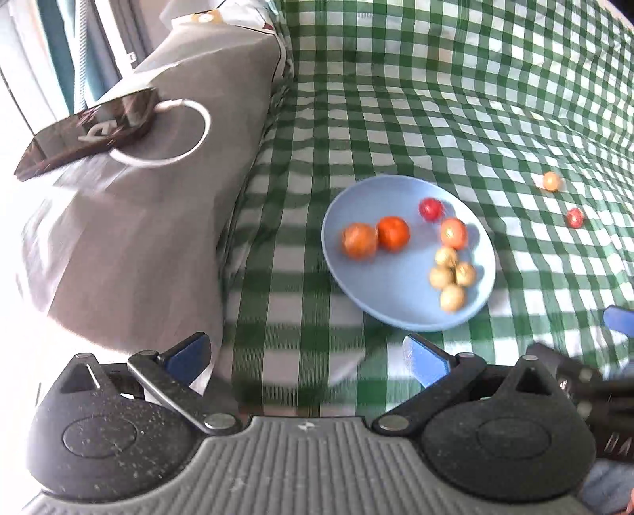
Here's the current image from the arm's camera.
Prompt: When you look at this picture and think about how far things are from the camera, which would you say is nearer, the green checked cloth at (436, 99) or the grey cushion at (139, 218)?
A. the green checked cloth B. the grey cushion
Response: B

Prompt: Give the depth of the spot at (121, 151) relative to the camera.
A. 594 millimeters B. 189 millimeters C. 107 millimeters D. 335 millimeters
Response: B

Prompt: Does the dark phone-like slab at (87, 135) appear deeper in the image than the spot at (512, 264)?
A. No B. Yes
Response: A

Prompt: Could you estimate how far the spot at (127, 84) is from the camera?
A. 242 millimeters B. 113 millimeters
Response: A

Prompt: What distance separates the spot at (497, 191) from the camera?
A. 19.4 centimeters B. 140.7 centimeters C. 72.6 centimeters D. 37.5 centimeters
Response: D

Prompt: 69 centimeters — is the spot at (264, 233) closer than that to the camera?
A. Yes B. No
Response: A

